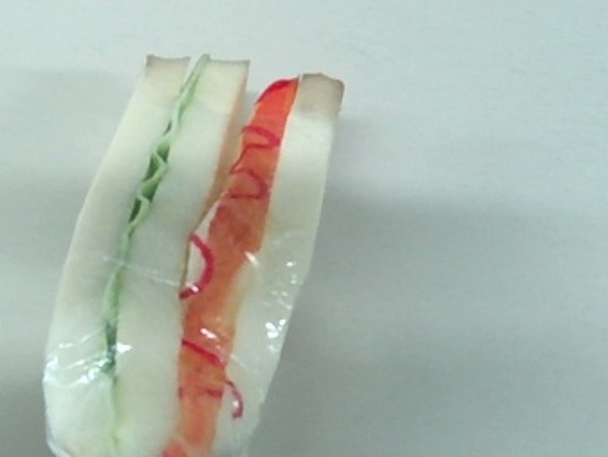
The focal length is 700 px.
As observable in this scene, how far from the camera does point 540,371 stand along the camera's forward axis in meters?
0.267

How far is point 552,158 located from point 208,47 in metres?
0.121

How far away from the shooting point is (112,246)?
4.76 inches

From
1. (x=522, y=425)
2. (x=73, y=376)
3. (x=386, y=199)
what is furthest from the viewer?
(x=522, y=425)

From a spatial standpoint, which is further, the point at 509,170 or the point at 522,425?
the point at 522,425

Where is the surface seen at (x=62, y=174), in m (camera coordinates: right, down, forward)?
(-0.078, -0.017, 0.217)

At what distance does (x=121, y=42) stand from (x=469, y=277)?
0.141m

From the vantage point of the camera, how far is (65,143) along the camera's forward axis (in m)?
0.215

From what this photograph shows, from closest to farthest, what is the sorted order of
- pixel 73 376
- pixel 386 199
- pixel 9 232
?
pixel 73 376
pixel 9 232
pixel 386 199

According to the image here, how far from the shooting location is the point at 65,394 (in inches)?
4.40

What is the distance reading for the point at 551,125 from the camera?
24.4 cm

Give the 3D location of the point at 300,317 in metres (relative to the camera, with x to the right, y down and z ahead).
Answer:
(-0.002, 0.031, 0.244)

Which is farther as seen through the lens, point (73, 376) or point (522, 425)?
point (522, 425)

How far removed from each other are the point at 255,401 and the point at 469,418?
0.548ft

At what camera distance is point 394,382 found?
0.844 ft

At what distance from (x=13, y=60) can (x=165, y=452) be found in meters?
0.146

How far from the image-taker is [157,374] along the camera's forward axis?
0.114 meters

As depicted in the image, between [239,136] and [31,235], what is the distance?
11.3 cm

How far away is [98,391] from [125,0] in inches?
5.42

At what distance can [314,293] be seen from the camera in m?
0.243

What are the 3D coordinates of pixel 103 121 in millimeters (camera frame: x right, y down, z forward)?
(-64, -34, 216)

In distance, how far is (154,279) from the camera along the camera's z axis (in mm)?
120
